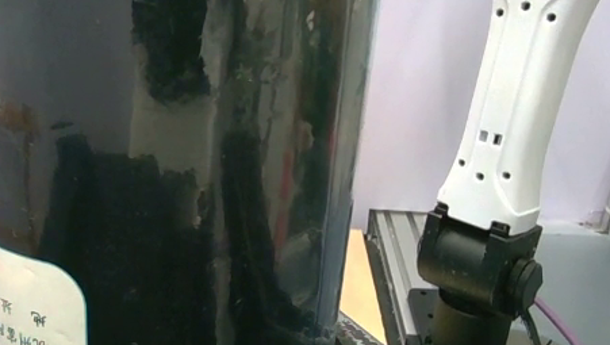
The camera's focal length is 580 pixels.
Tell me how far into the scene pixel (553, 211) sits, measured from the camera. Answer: Roughly 32.3 inches.
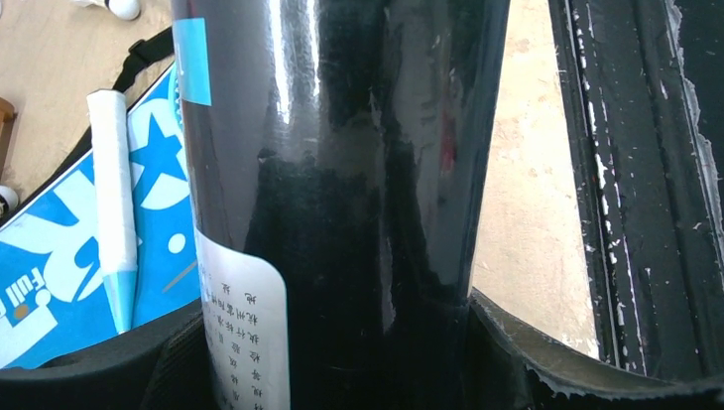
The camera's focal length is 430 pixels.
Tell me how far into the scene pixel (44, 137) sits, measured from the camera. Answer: Roughly 16.9 inches.
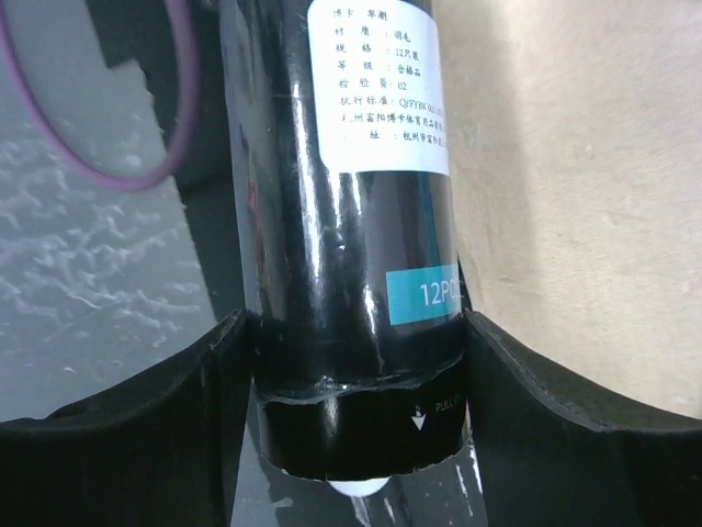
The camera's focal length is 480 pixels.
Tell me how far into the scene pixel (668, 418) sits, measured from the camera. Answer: Roughly 2.7 inches.
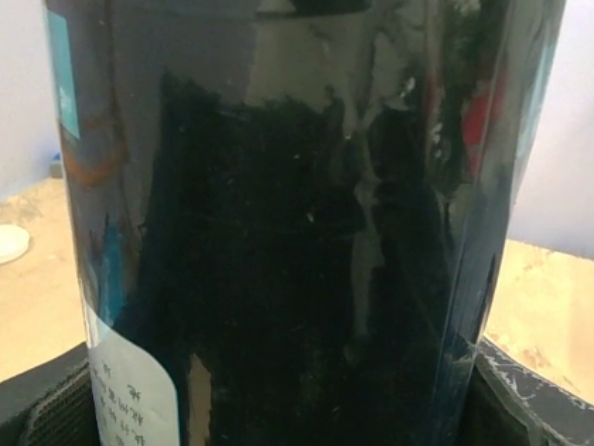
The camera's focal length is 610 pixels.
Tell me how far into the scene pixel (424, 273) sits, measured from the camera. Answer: Roughly 2.8 inches.
